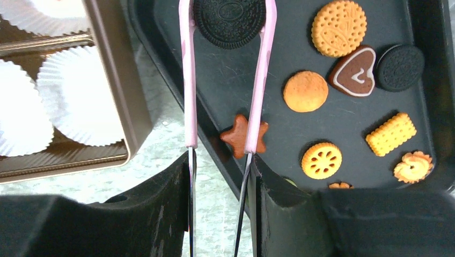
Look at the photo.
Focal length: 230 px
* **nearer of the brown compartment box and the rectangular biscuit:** The brown compartment box.
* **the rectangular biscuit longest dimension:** 4.9 cm.
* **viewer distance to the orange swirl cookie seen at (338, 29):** 20.5 cm.
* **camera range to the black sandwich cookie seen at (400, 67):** 22.0 cm.
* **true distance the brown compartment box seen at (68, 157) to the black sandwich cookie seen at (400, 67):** 31.6 cm.
